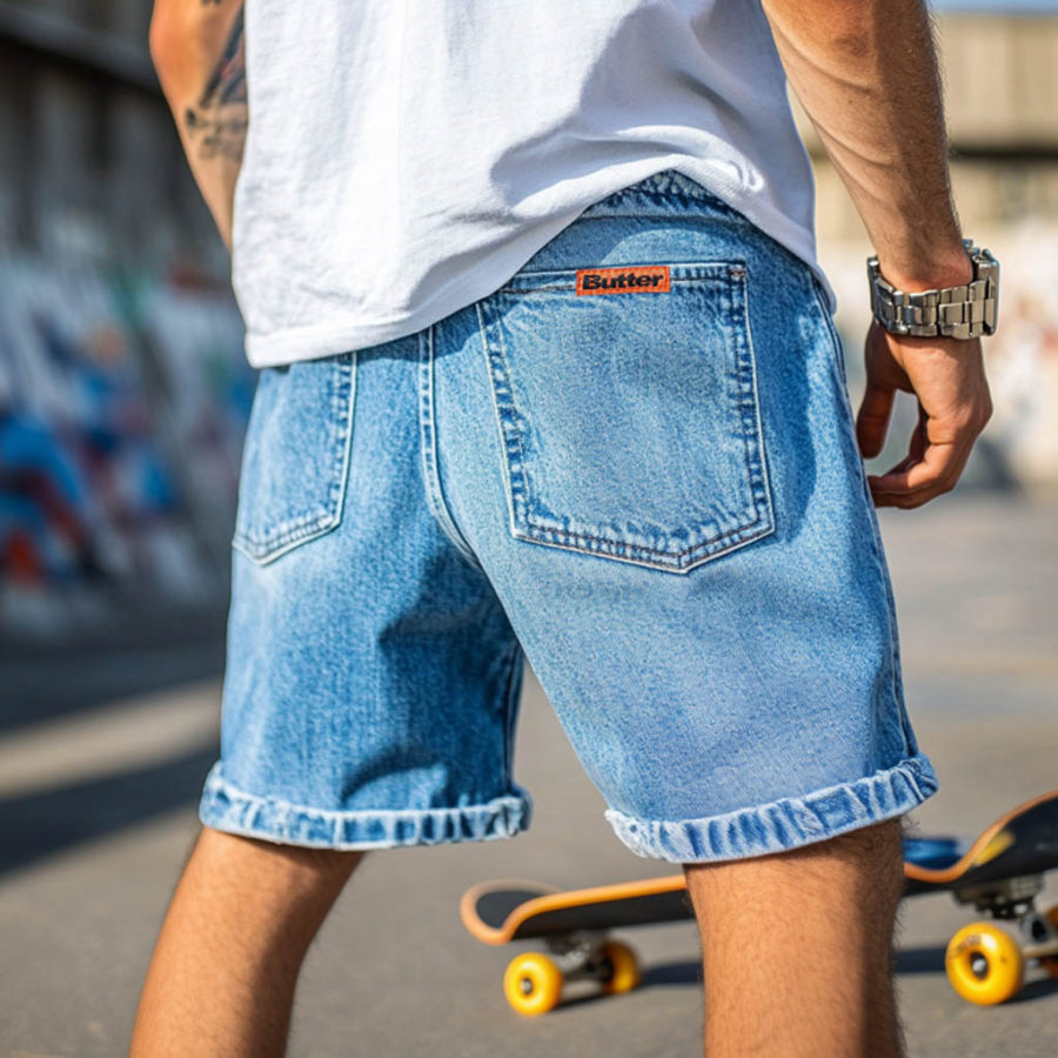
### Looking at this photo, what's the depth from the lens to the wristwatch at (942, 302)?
145.4 centimetres

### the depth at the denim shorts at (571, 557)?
138.6 centimetres

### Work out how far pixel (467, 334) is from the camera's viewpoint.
142.0 centimetres

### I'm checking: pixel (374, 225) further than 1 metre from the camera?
Yes

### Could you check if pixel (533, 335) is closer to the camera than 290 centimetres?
Yes

